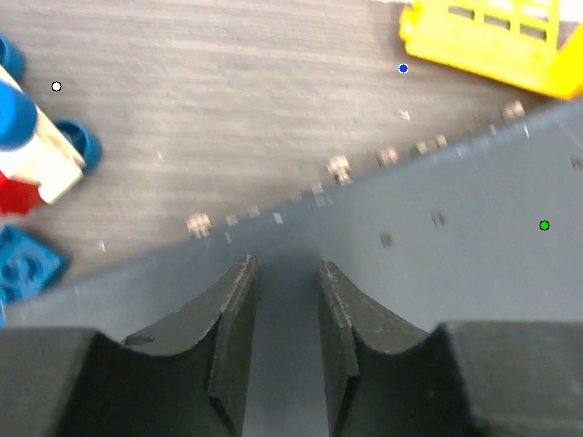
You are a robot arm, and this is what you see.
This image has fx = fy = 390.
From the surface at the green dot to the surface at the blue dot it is 11.1 centimetres.
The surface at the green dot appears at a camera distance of 16.0 centimetres.
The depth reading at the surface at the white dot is 20.6 centimetres.
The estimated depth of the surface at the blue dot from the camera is 21.7 centimetres.
